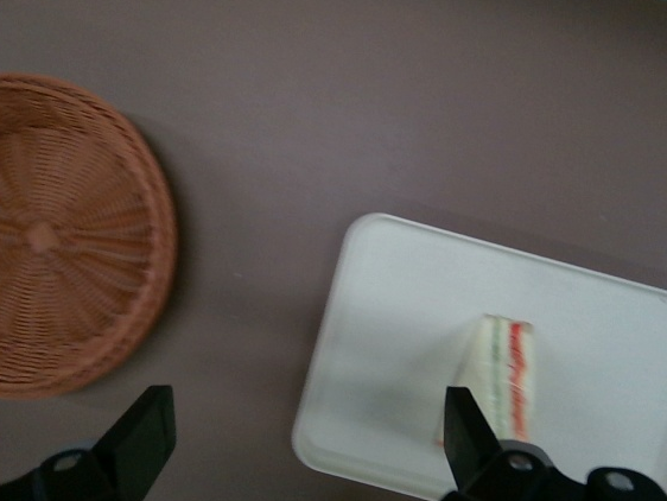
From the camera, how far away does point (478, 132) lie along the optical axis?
17.58 inches

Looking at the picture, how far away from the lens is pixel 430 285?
455 mm

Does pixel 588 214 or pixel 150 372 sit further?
pixel 150 372

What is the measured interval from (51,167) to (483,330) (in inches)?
17.90

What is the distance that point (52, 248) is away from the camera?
1.503 feet

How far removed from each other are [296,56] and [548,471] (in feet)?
1.423

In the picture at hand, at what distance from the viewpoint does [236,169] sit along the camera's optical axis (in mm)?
460

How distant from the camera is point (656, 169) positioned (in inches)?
17.29

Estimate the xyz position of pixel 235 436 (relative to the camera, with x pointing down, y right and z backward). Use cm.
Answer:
(19.0, -10.0, -47.4)

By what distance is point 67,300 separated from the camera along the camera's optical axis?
1.503 feet

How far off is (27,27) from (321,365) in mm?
446

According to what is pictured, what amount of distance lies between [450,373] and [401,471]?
112 millimetres

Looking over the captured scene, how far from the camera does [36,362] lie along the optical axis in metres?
0.444

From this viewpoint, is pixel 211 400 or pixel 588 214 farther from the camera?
pixel 211 400

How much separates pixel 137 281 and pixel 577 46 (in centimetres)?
48.6

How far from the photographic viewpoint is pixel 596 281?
44.6cm

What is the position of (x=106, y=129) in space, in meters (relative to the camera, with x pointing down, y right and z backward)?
(-0.109, -0.206, -0.420)

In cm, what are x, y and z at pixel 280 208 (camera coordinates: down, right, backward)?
(-4.2, -5.2, -46.0)

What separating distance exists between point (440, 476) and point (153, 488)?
0.295 metres

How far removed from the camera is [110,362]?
1.377ft
